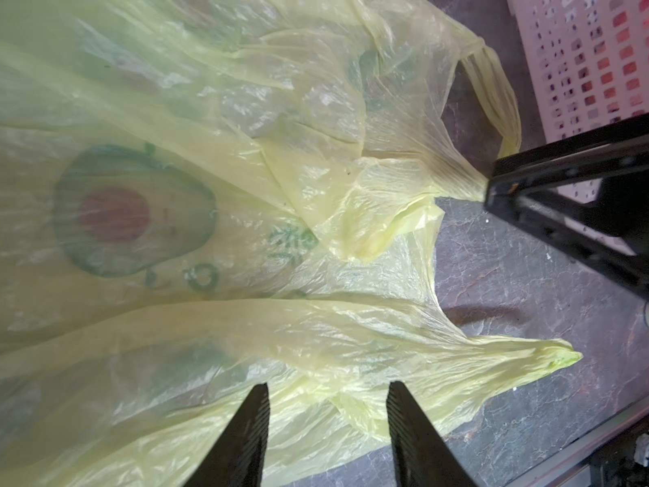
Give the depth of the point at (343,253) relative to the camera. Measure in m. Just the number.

0.154

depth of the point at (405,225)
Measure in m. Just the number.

0.160

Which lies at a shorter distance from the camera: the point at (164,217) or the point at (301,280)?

point at (164,217)

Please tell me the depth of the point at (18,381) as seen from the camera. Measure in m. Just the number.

0.116

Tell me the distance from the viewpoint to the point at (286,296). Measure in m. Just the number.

0.158

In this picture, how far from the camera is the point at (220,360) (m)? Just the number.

0.140

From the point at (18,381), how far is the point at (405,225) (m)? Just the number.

0.192

